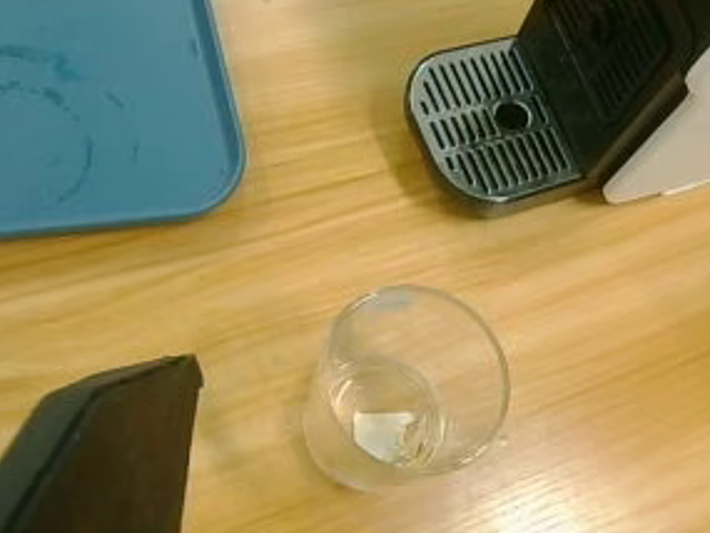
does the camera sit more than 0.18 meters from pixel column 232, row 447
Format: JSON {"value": true}
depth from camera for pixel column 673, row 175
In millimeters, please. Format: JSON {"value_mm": 398}
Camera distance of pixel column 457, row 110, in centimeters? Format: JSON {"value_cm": 38.4}
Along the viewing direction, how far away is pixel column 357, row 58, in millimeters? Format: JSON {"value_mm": 416}
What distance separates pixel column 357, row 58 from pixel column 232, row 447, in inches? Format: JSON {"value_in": 8.4}
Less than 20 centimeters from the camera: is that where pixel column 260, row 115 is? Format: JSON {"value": false}
